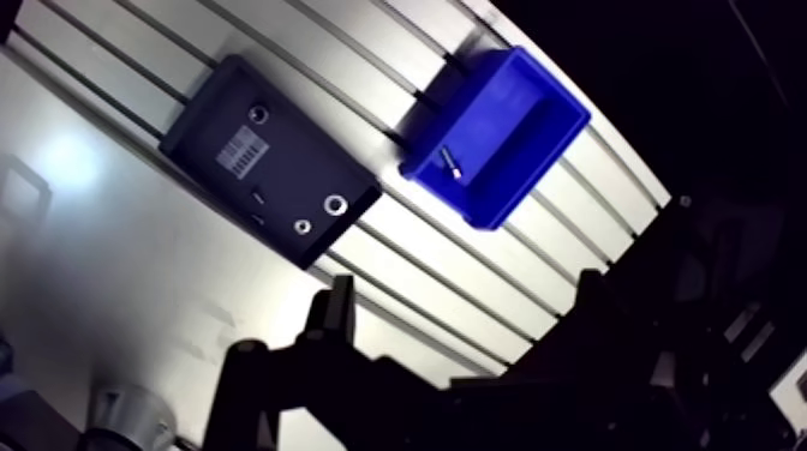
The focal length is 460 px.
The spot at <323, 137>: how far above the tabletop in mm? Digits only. 17
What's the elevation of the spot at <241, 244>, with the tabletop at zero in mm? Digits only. 0
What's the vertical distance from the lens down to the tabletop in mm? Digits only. 468
